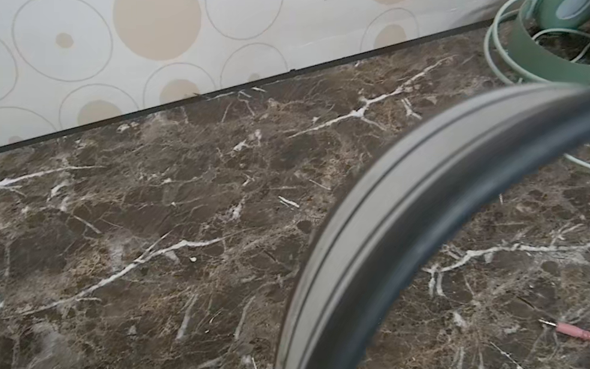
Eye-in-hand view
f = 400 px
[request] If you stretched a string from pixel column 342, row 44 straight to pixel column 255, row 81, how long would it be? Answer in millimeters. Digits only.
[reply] 145
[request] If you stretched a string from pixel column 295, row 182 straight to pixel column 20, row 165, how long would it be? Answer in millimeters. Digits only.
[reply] 337
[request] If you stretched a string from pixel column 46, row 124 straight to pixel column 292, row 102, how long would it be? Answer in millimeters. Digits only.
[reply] 331
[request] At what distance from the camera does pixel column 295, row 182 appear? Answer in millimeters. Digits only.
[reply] 469
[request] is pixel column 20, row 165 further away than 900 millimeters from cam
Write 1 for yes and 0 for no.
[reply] 0
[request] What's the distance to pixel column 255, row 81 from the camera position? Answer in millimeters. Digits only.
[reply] 602
